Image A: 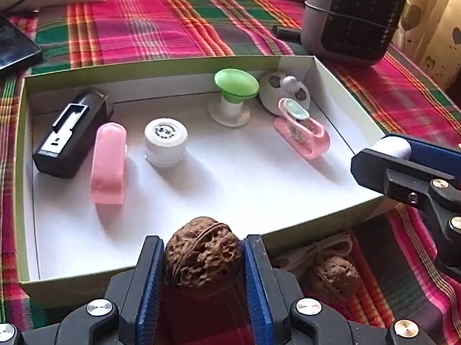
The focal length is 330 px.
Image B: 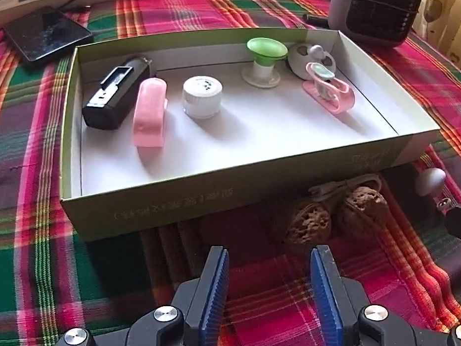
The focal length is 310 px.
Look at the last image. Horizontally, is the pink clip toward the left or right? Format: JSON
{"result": "left"}
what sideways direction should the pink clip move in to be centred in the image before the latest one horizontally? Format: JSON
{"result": "left"}
